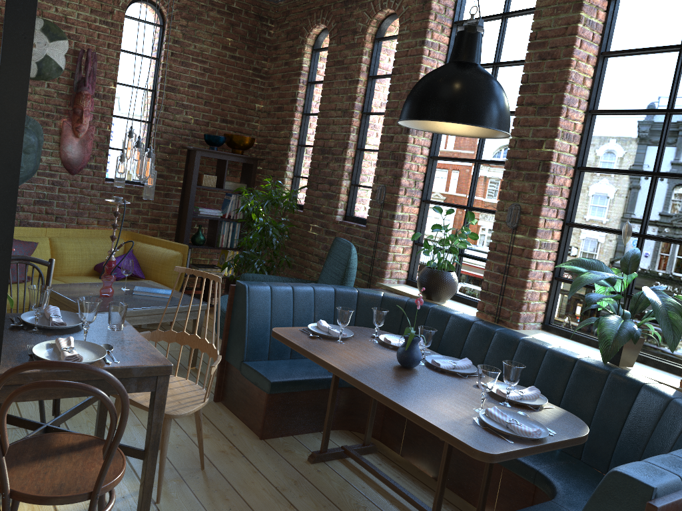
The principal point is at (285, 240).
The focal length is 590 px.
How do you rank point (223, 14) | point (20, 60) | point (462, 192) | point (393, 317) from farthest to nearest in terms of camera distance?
point (223, 14)
point (462, 192)
point (393, 317)
point (20, 60)

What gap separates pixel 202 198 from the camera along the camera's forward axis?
616cm

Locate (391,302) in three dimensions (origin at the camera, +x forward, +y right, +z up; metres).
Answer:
(4.02, 0.73, -0.43)

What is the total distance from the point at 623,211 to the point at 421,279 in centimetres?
132

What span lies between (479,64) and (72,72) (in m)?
3.87

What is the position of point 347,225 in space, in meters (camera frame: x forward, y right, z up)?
(4.97, 0.52, 0.13)

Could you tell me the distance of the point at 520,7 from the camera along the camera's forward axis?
13.2ft

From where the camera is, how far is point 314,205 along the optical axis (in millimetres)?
5382

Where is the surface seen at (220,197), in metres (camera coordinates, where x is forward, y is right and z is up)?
(6.27, -0.69, 0.45)

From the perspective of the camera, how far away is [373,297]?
4049 millimetres

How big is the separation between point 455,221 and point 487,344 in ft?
3.81

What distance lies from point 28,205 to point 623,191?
4.67m

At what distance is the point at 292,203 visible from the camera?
5060mm

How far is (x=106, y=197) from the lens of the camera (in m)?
5.63

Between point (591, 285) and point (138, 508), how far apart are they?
108 inches

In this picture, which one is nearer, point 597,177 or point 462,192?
point 597,177

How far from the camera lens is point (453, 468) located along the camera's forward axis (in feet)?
10.3

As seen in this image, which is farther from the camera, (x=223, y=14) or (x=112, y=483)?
(x=223, y=14)

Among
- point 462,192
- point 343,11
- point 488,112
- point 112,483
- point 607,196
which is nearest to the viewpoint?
point 112,483

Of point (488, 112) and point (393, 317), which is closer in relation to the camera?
point (488, 112)

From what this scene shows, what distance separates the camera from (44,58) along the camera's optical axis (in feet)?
16.5

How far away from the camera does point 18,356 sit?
216 cm

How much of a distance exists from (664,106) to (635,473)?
230 cm
